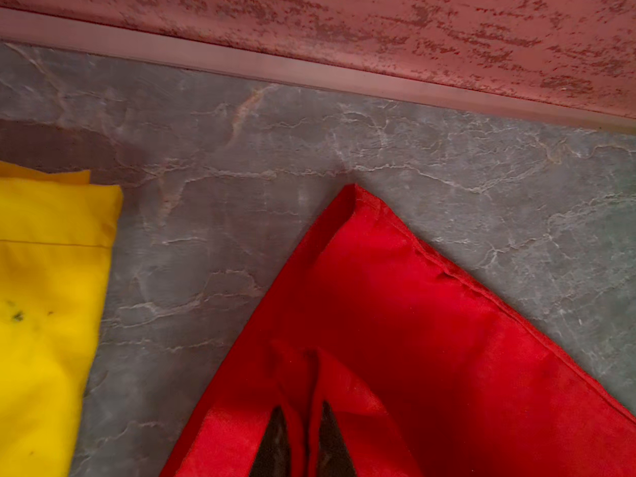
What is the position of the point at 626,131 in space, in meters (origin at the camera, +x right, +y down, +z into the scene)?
(0.278, -0.091, 0.321)

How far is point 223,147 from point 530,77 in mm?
256

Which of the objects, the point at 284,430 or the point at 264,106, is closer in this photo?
the point at 284,430

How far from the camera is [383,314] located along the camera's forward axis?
0.219 metres

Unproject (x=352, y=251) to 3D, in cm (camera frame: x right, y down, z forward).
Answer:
(2.1, 0.7, 21.2)

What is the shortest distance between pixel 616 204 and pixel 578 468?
7.75 inches

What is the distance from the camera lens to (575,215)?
11.33 inches

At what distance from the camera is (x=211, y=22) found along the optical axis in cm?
23.1

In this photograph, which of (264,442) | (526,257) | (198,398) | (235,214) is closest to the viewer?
(264,442)

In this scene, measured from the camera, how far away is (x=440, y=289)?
225 millimetres

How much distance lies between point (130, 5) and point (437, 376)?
30.1cm

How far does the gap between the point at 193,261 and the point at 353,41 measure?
18.5 centimetres

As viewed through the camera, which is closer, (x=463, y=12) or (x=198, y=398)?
(x=198, y=398)

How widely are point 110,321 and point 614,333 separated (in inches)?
14.02

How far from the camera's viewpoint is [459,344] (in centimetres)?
22.7

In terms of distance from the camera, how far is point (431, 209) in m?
0.254

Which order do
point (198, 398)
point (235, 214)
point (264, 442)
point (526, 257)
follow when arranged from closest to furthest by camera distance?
1. point (264, 442)
2. point (198, 398)
3. point (235, 214)
4. point (526, 257)

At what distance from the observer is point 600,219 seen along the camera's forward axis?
0.294m

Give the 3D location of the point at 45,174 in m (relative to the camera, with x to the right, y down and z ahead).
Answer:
(-0.155, -0.034, 0.186)

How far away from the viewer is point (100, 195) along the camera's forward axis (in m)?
0.168

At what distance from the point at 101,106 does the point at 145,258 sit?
9.5 cm

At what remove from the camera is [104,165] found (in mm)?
201
